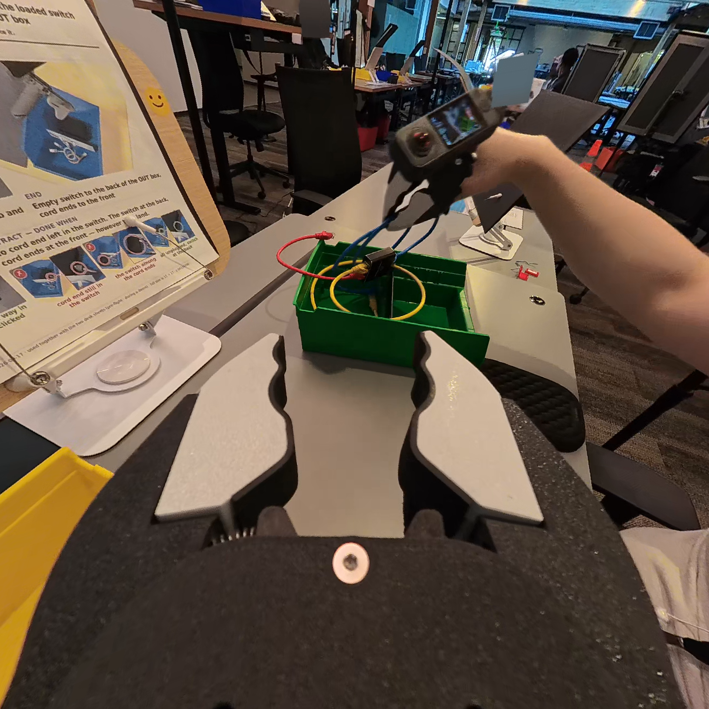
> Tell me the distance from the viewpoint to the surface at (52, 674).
Approximately 4.1 cm.
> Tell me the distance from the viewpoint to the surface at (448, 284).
Approximately 59.3 cm.
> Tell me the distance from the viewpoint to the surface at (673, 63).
Approximately 117.9 cm.
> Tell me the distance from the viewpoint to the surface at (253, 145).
Approximately 385.7 cm.
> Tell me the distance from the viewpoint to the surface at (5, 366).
Approximately 23.3 cm.
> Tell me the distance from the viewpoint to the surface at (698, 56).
Approximately 113.8 cm.
